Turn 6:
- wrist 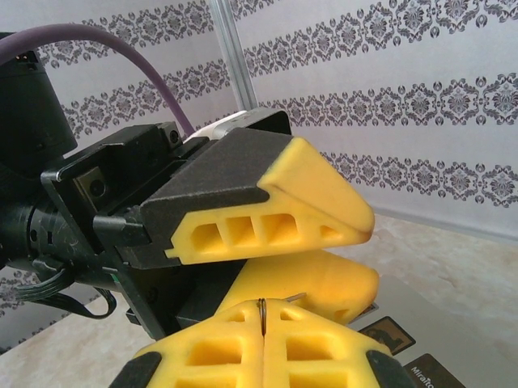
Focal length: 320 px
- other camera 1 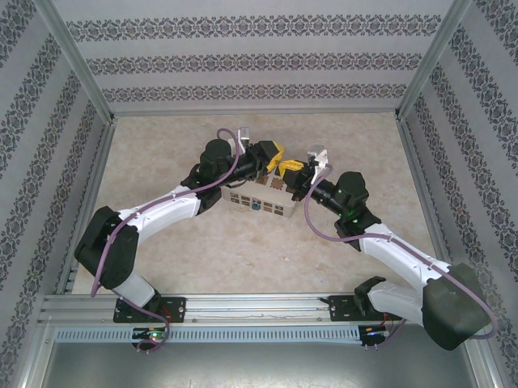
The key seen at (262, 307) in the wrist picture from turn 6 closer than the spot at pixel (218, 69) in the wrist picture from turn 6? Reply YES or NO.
YES

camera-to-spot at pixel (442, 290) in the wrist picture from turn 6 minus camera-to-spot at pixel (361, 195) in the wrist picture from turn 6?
Depth difference is -284 millimetres.

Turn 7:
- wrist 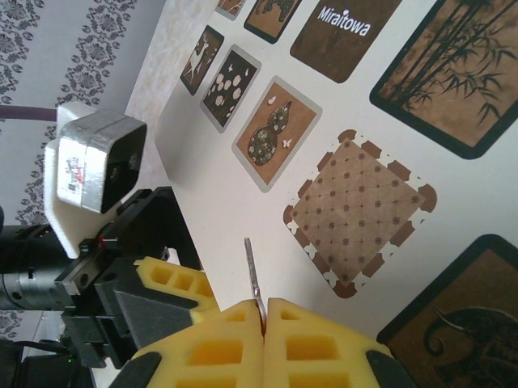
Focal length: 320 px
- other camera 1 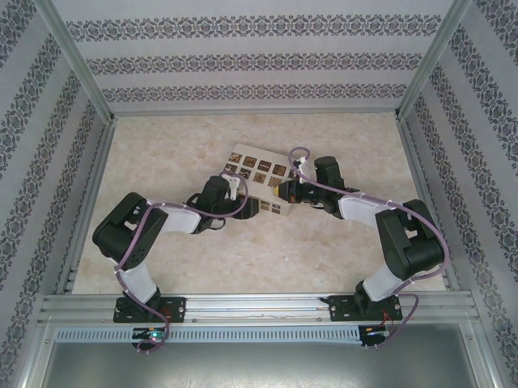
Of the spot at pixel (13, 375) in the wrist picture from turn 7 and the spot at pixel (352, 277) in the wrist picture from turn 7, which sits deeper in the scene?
The spot at pixel (13, 375) in the wrist picture from turn 7 lies farther out.

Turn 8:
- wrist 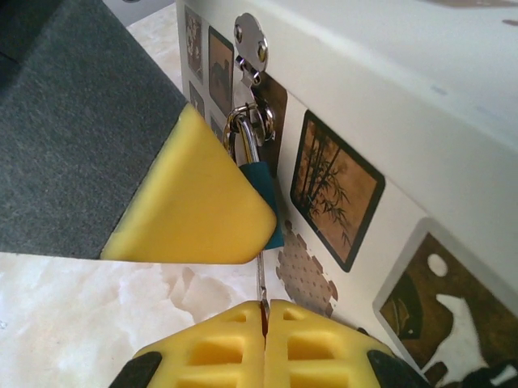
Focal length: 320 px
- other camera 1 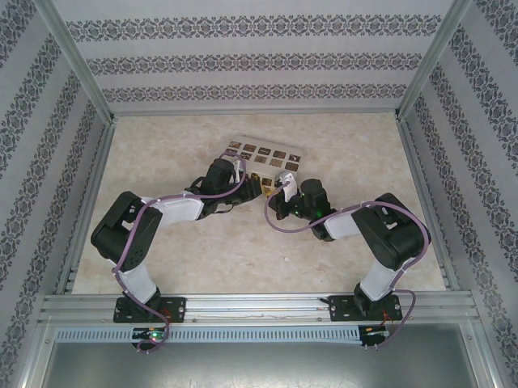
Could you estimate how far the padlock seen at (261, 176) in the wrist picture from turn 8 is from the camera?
About 90 millimetres from the camera.

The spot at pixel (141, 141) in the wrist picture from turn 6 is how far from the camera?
I'd estimate 121 millimetres.

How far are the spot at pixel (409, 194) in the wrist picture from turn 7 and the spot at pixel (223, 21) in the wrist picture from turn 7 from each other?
I get 163 millimetres.

